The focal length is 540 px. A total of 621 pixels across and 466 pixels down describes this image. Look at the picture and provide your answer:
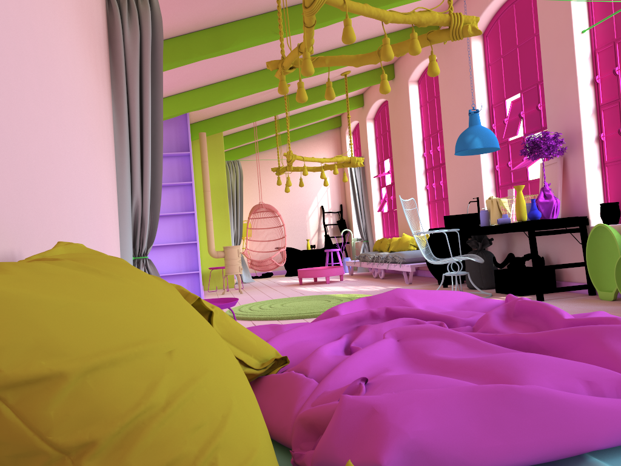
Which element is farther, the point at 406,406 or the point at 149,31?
the point at 149,31

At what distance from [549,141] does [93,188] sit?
4660mm

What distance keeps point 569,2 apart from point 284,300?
464 centimetres

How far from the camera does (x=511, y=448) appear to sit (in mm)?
1114

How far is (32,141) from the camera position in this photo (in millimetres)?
1886

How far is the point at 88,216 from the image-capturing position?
2753mm

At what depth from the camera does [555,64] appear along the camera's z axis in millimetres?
5885

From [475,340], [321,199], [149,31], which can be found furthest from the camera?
[321,199]

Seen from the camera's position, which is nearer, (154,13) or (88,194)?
(88,194)

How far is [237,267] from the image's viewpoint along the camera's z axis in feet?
30.3

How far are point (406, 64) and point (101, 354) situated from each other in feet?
32.5

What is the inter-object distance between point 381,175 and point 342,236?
302cm

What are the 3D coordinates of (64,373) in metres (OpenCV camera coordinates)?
(-0.36, 0.20, 0.78)

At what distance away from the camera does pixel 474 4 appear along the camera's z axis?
24.3 ft

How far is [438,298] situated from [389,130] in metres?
9.33

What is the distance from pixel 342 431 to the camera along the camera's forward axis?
1.11 metres

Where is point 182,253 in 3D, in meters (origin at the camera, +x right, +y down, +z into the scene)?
(-2.05, 0.23, 8.62)

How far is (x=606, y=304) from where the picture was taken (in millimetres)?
4824

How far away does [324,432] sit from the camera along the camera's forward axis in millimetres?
1133

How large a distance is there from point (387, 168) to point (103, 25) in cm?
929

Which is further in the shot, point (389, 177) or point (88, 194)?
point (389, 177)

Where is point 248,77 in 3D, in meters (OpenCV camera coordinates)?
(-0.91, -2.36, 7.86)

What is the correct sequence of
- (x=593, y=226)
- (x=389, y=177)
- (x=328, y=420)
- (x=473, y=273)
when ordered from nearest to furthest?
1. (x=328, y=420)
2. (x=593, y=226)
3. (x=473, y=273)
4. (x=389, y=177)
